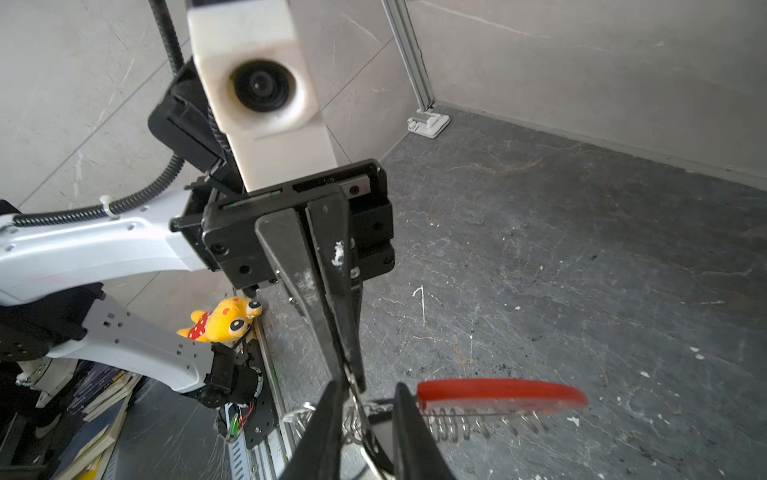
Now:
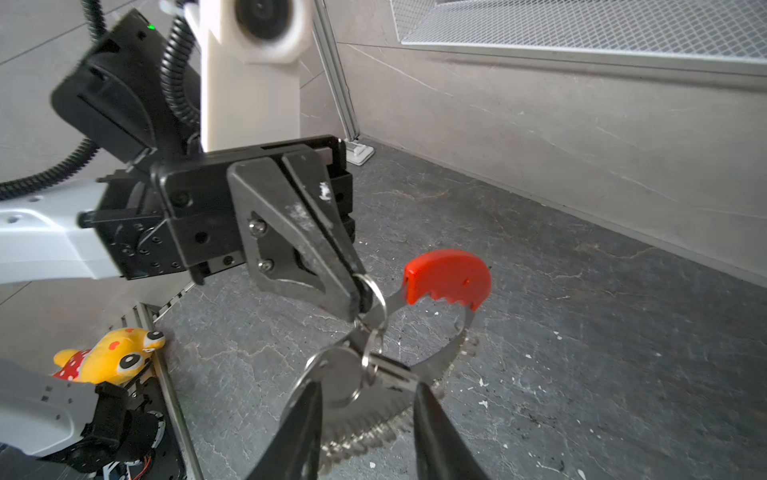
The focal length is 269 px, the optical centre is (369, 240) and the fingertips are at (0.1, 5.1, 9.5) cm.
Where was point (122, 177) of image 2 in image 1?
[201, 184]
